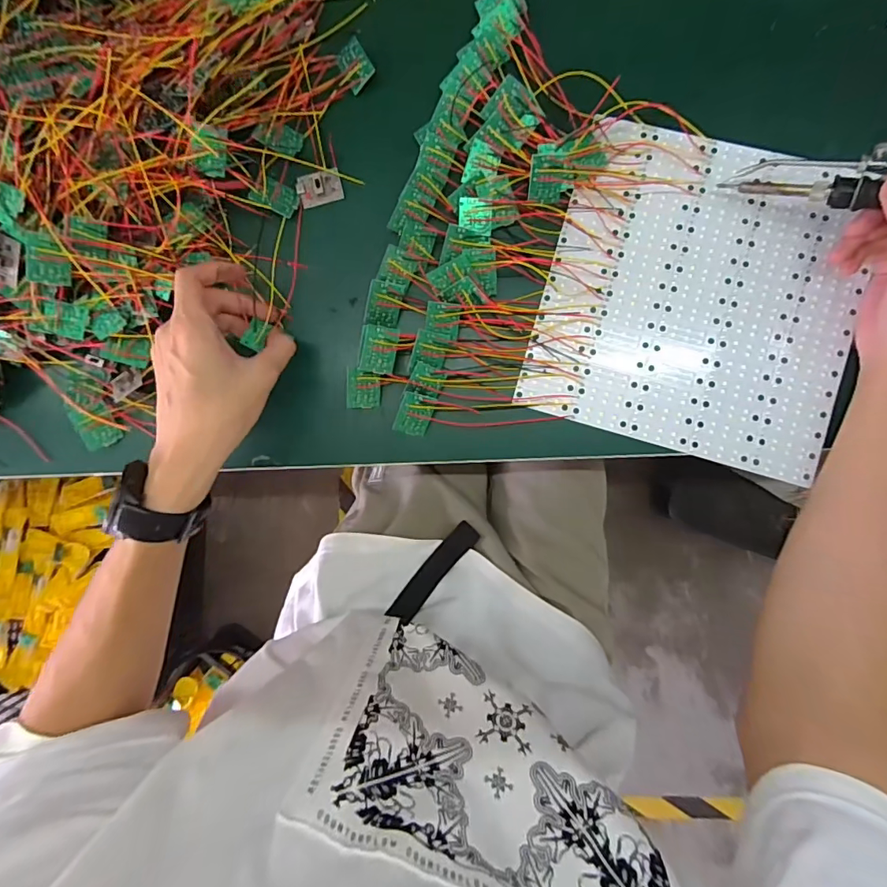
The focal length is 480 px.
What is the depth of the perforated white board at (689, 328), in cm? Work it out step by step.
Opposite edges: (743, 145), (656, 447)
Physical size ≈ 24.1 cm
Size in pixels = √((743 - 656)² + (447 - 145)²) = 314 px
Depth = focal length × physical size / size in pixels = 480 × 24.1 / 314 = 36.8 cm
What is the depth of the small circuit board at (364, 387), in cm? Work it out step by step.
Opposite edges: (357, 369), (357, 410)
Physical size ≈ 3.3 cm
Size in pixels = 410 - 369 = 41 px
Depth = focal length × physical size / size in pixels = 480 × 3.3 / 41 = 38.6 cm
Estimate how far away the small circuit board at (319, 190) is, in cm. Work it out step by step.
Opposite edges: (297, 195), (342, 182)
Physical size ≈ 3.9 cm
Size in pixels = √((342 - 297)² + (195 - 182)²) = 47 px
Depth = focal length × physical size / size in pixels = 480 × 3.9 / 47 = 39.8 cm
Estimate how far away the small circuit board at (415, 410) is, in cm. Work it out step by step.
Opposite edges: (420, 392), (407, 435)
Physical size ≈ 3.6 cm
Size in pixels = √((420 - 407)² + (435 - 392)²) = 45 px
Depth = focal length × physical size / size in pixels = 480 × 3.6 / 45 = 38.4 cm
